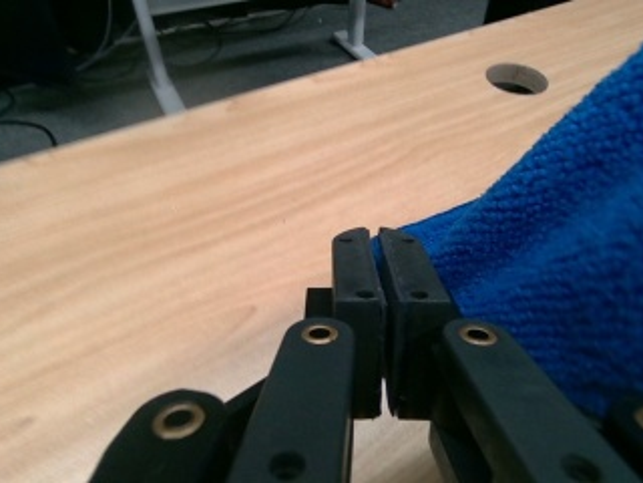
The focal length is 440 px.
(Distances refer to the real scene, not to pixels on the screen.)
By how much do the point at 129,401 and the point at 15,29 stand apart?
1.39 meters

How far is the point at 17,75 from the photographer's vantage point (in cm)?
130.8

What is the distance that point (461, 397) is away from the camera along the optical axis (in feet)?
0.21

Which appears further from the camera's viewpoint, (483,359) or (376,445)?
(376,445)

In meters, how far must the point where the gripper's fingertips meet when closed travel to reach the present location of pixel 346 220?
0.14

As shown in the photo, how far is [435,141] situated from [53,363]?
0.824 feet

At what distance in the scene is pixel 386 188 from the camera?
0.27 m

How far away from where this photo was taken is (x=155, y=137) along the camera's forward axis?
0.29 m

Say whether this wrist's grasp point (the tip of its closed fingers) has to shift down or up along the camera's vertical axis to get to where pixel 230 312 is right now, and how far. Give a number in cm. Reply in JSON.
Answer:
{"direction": "down", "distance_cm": 2.6}

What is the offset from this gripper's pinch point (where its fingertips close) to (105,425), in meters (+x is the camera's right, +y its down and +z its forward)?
(-0.098, 0.066, 0.061)

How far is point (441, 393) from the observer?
0.08 metres

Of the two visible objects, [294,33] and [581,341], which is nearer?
[581,341]

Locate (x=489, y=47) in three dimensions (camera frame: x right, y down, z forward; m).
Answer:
(0.150, -0.173, 0.384)

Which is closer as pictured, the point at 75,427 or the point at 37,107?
the point at 75,427

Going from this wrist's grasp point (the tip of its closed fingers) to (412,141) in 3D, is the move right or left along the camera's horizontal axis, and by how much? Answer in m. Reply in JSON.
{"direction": "right", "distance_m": 0.050}

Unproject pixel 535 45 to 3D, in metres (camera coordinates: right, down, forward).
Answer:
(0.195, -0.178, 0.390)

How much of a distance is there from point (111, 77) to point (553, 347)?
1772 mm

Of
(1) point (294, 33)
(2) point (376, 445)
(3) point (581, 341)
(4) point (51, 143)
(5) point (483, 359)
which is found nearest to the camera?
(5) point (483, 359)

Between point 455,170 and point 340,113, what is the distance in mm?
93

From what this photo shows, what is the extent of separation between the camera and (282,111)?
1.037ft

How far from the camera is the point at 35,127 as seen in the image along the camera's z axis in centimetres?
135.5

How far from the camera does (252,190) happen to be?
0.861 feet

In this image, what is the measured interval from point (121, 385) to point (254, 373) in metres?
0.06

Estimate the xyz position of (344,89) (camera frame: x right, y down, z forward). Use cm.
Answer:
(1.8, -11.7, 33.6)

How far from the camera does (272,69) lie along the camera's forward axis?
160.0 centimetres

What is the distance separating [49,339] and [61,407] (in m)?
0.04

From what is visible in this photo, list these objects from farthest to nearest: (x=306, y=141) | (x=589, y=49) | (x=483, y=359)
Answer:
(x=589, y=49) → (x=306, y=141) → (x=483, y=359)
